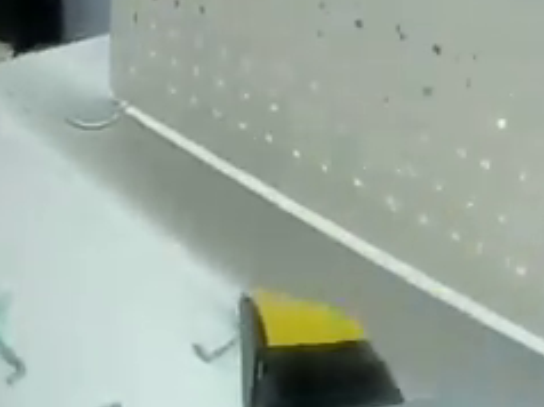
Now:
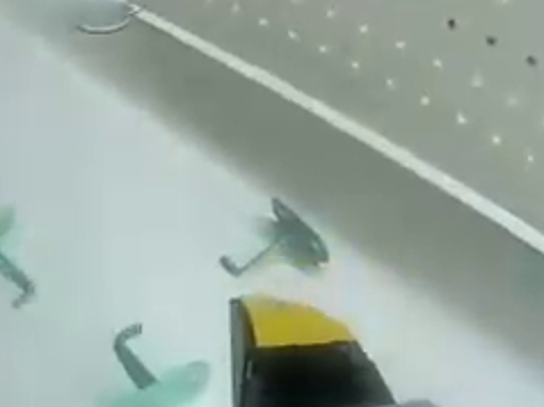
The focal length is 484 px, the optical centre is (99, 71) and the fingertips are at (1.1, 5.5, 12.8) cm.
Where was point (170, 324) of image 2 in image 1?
[146, 402]
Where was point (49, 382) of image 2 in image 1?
out of view
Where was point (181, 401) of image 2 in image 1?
out of view
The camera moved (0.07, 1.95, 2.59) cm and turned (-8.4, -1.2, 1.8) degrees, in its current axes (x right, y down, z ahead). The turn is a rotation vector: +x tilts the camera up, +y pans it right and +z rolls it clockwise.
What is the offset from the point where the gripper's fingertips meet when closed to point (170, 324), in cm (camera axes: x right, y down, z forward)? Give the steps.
Same point in image 1: (146, 402)
Lens distortion: too large to triangulate
Depth by eye ≈ 19.4 cm
Right of the camera ≈ 3.2 cm
Down from the camera ≈ 11.3 cm
From the fingertips = (right, down, depth) − fingertips = (3.2, 11.3, 19.4) − (1.1, 5.5, 12.8) = (2.1, 5.8, 6.6) cm
Is that point where the fingertips would close? no
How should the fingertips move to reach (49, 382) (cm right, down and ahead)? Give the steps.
Same point in image 1: out of view, so can't triangulate
Depth by eye ≈ 17.1 cm
Right of the camera ≈ -2.1 cm
Down from the camera ≈ 13.0 cm
From the fingertips = (right, down, depth) − fingertips = (-2.1, 13.0, 17.1) − (1.1, 5.5, 12.8) = (-3.2, 7.5, 4.3) cm
Is that point where the fingertips would close? no
